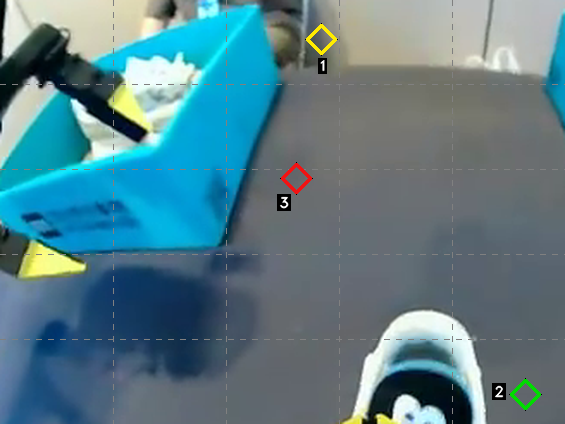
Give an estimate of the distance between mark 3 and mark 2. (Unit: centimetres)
31.7

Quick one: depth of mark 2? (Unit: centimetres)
20.8

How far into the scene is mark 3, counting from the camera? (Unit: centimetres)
41.0

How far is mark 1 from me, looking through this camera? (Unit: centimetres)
151.8

